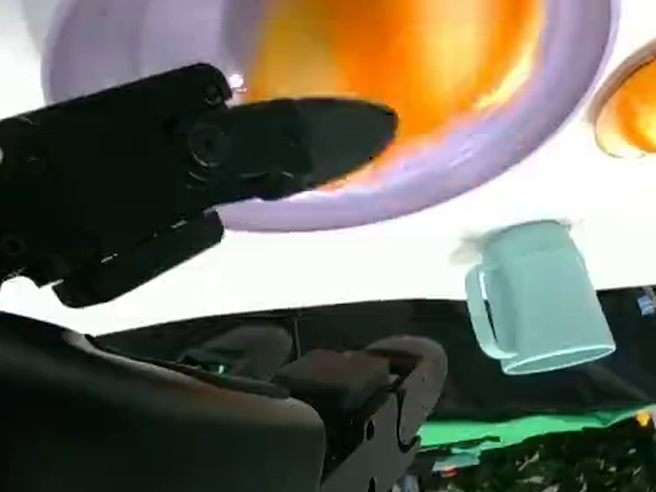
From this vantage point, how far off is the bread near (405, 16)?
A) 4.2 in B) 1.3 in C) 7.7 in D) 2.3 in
C)

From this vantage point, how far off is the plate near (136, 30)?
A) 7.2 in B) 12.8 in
A)

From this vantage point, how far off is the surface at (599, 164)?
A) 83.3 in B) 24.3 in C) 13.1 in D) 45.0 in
C)

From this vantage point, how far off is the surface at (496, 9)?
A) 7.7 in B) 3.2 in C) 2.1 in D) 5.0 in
A)

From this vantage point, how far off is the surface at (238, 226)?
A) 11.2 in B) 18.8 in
A)

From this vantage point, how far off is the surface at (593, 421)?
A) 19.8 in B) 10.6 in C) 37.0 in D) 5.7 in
C)

